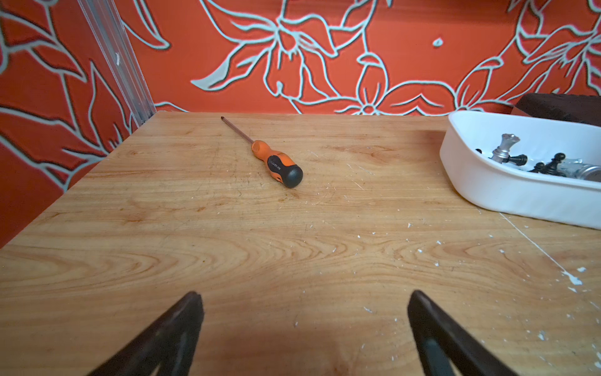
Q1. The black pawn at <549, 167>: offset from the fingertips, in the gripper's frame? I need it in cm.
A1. 37.1 centimetres right; 3.8 centimetres down; 22.9 centimetres forward.

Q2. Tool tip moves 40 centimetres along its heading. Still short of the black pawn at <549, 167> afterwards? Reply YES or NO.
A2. NO.

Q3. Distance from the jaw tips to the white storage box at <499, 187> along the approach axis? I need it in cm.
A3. Around 14.8 centimetres.

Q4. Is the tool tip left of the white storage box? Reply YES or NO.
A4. YES.

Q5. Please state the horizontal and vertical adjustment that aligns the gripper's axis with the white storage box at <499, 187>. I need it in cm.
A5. 22.2 centimetres right; 2.5 centimetres down.

